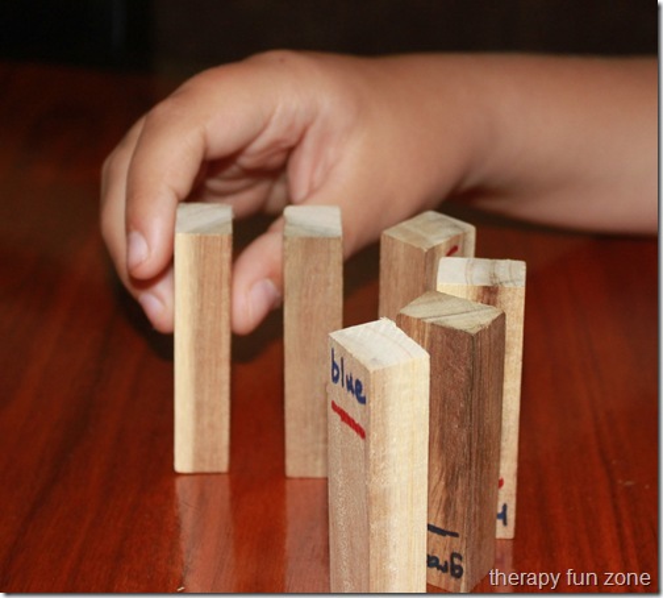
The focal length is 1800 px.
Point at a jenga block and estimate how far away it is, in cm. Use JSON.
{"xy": [461, 431], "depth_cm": 44.5}
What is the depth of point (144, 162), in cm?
54.5
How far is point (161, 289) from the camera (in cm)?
54.9
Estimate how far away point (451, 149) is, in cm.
61.2
